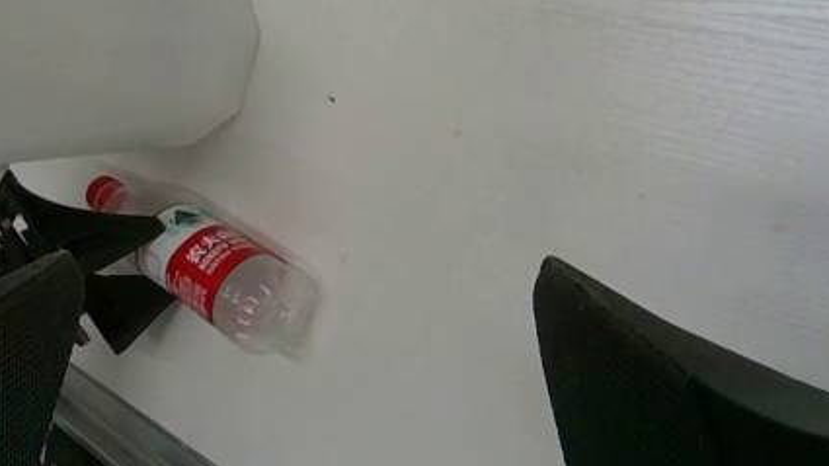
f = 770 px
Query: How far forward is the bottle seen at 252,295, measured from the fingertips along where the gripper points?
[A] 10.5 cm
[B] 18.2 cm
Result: B
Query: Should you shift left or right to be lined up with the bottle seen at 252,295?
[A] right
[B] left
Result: B
